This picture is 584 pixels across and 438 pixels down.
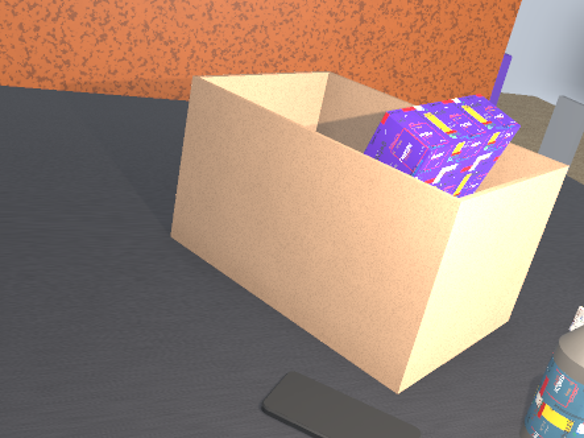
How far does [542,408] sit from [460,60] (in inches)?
49.31

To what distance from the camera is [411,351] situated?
0.678 metres

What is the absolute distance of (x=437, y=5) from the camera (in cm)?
163.5

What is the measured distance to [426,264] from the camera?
0.646 metres

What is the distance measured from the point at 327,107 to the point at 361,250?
0.377 m

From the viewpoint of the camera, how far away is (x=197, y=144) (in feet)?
2.759

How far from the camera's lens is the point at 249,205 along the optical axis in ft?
2.615

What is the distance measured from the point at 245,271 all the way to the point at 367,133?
0.291 meters

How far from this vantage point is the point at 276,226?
2.539 feet

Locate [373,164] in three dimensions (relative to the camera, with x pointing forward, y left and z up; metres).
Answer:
(0.667, -0.080, 0.054)

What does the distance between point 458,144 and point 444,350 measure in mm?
229

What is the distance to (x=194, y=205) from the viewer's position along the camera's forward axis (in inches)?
34.10

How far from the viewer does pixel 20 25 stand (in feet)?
4.288

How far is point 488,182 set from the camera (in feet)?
2.832

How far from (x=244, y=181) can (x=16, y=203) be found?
13.13 inches

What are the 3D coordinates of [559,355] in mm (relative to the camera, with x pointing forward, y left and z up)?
(627, -249, -127)

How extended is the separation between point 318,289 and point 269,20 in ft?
2.974

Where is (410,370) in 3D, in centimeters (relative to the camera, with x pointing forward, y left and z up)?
(69.7, -12.2, -15.6)
